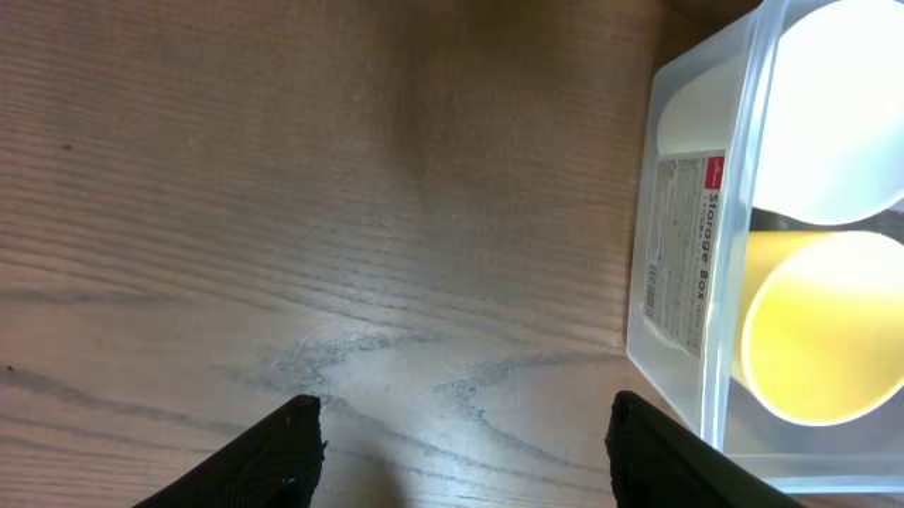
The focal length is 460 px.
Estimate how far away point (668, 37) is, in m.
0.237
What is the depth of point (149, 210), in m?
0.232
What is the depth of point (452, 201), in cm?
24.3
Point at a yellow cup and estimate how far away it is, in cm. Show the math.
Location: (817, 366)
Opposite edges: (818, 233), (818, 425)
Size in the image = 425 - 233 = 192 px
Real size: about 7.8 cm
Depth = focal length * real size / size in the image = 460 * 7.8 / 192 = 18.7 cm
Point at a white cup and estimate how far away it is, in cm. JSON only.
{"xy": [829, 174], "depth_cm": 17.3}
